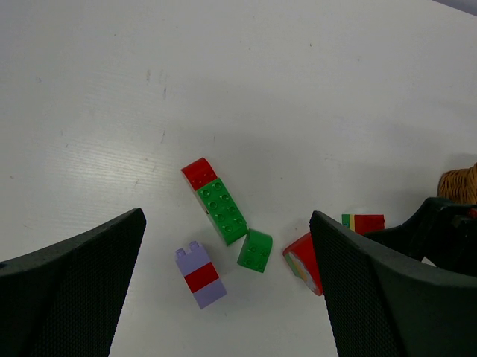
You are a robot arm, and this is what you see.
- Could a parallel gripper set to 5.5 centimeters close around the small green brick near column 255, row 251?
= yes
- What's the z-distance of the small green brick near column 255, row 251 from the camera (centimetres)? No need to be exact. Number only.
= 36
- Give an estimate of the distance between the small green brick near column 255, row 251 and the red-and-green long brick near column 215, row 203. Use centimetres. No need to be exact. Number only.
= 8
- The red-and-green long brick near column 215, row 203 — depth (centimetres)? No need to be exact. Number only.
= 33
